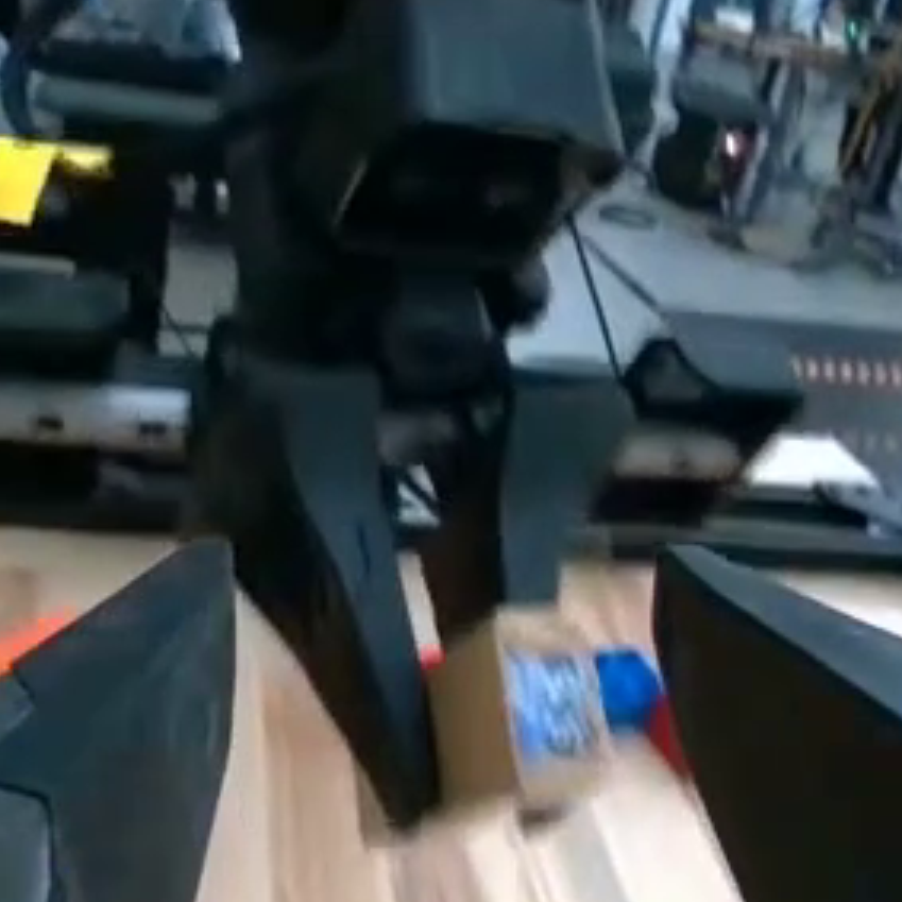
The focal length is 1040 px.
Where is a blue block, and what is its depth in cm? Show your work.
Location: (632, 686)
Endpoints: (623, 647), (638, 728)
Span in pixels = sqrt((638 - 623)^2 + (728 - 647)^2) = 82 px
Physical span ≈ 3.6 cm
Depth = focal length * physical span / span in pixels = 1040 * 3.6 / 82 = 45.7 cm
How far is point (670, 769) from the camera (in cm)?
44.6
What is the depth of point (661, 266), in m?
4.08
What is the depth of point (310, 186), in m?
0.20
